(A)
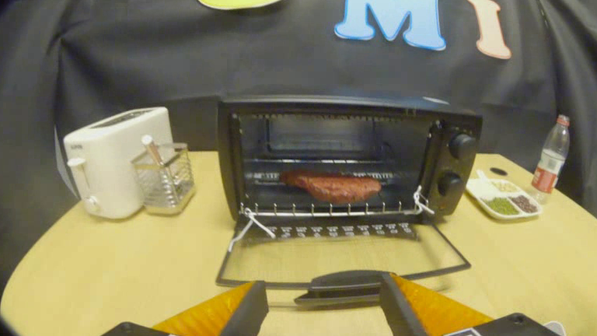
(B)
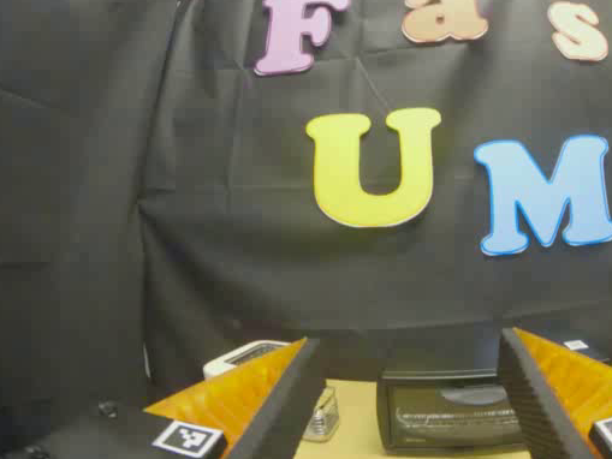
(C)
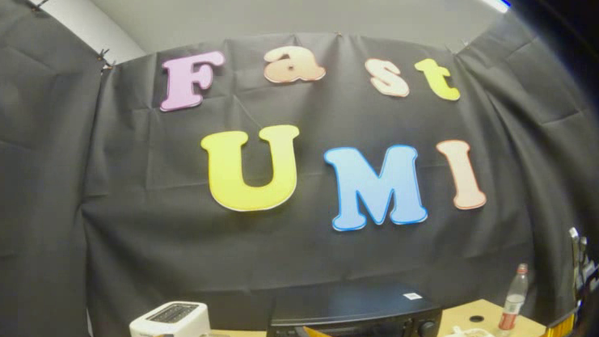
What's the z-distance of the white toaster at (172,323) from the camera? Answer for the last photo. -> Roughly 42.2 cm
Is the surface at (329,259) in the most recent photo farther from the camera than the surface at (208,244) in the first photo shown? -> Yes
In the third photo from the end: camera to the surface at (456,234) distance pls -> Roughly 34.2 cm
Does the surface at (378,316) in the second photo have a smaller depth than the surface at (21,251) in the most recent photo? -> No
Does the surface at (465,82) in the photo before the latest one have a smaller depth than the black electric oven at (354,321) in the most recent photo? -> No
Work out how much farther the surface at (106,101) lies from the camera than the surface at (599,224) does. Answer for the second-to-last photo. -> Roughly 18.3 cm
